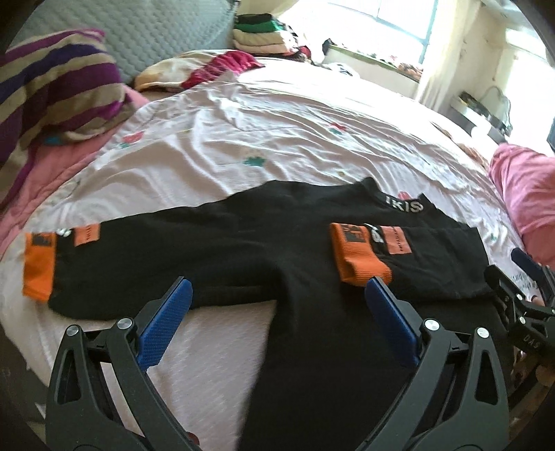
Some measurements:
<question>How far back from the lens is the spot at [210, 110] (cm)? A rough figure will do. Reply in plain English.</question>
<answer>The depth of the spot at [210, 110] is 44 centimetres.</answer>
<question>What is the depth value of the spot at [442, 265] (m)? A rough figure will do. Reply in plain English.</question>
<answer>In camera coordinates, the spot at [442, 265] has a depth of 0.24 metres.</answer>
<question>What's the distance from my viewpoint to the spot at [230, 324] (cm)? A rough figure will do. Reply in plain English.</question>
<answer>The spot at [230, 324] has a depth from the camera of 17 centimetres.</answer>
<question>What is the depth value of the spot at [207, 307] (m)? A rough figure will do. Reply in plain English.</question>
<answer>The spot at [207, 307] has a depth from the camera of 0.17 metres.</answer>
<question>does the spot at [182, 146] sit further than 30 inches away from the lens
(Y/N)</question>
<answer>N</answer>
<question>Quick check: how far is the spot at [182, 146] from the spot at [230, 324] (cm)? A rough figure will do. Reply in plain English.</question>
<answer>As the crow flies, the spot at [182, 146] to the spot at [230, 324] is 29 centimetres.</answer>
